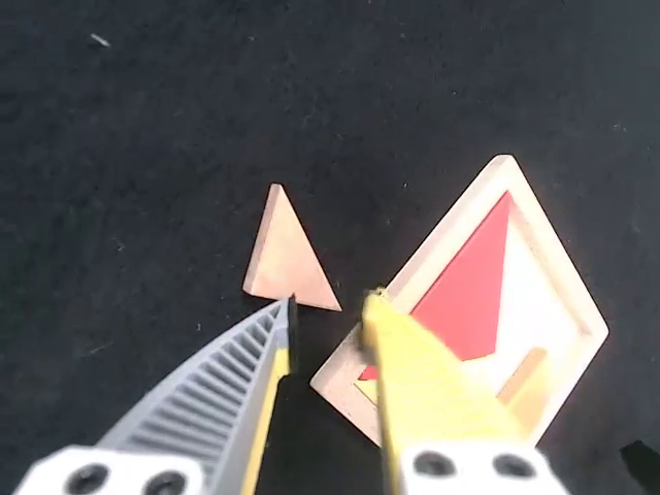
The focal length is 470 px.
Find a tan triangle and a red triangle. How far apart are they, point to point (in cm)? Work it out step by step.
Tan triangle: at (285, 268), depth ≈ 15.6 cm
Red triangle: at (459, 308), depth ≈ 19.2 cm
Gap across the image ≈ 7.1 cm
Depth gap = 19.2 − 15.6 = 3.6 cm
Straight-line distance = √(gap across the image² + depth gap²) = √(7.1² + 3.6²) = 8.0 cm
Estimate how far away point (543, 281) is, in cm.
22.1
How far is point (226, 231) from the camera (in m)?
0.147
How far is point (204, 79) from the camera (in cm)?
13.9
